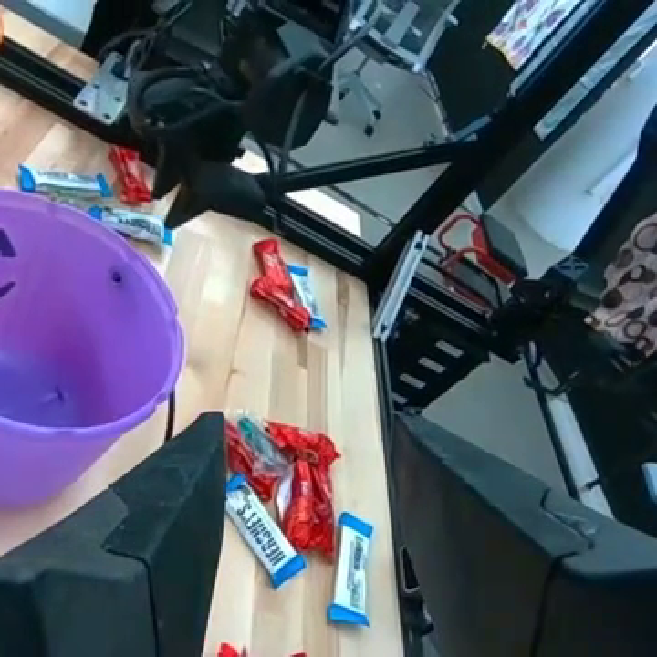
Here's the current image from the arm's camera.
- lateral correction for the purple bucket located at (26, 334): left
- the purple bucket located at (26, 334) depth (from camera) (m): 0.44
